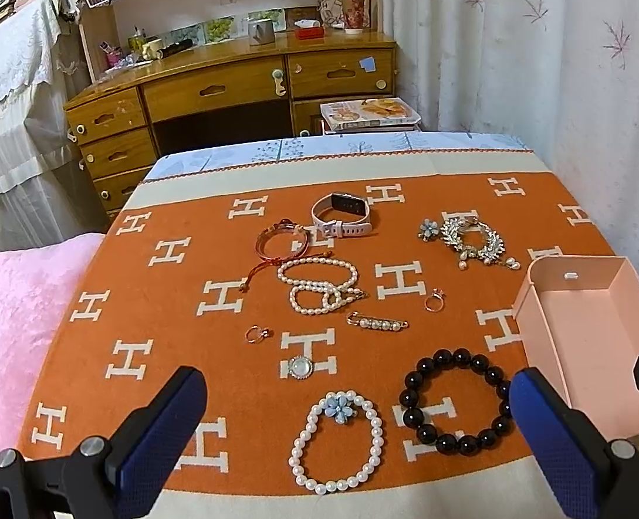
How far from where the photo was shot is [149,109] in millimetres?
1053

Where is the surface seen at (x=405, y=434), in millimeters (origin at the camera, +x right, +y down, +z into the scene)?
(59, 125, 231)

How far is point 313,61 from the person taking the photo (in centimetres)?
100.3

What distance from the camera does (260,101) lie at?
3.524 ft

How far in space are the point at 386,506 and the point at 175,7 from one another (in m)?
1.77

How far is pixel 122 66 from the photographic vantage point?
1185mm

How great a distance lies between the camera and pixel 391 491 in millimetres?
201

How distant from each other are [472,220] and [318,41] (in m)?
0.92

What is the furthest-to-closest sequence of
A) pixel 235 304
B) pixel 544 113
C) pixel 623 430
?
pixel 544 113
pixel 235 304
pixel 623 430

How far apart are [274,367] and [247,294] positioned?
8.7cm

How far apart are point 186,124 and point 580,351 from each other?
1.29 meters

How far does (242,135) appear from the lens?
3.985 feet

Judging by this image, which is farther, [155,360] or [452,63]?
[452,63]

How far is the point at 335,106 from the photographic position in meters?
0.96

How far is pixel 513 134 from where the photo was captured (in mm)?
601

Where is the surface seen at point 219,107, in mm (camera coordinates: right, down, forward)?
(-336, -494, 1077)

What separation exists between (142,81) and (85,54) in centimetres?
46.1

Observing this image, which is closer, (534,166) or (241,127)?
(534,166)

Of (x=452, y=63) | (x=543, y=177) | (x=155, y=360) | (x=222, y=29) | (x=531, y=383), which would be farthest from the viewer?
(x=222, y=29)

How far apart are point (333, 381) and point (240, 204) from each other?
0.905 ft

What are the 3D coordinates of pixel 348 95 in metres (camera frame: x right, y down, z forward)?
(0.084, -0.531, 1.080)

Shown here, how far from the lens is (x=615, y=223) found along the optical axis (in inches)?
13.71
